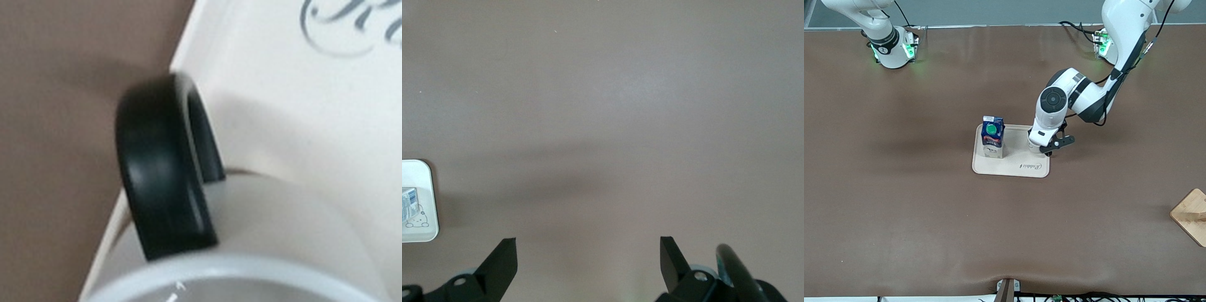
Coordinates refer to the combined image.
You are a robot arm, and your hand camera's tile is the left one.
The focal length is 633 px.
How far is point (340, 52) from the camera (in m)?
0.185
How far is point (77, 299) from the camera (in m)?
0.222
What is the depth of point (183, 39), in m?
0.182
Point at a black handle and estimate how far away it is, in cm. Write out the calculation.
Pixel: (170, 164)
Endpoints: (145, 81), (194, 250)
Size in the image = sqrt((194 - 145)^2 + (250 - 81)^2) = 176 px
True size ≈ 3.7 cm
Depth = focal length * true size / size in the image = 633 * 3.7 / 176 = 13.3 cm
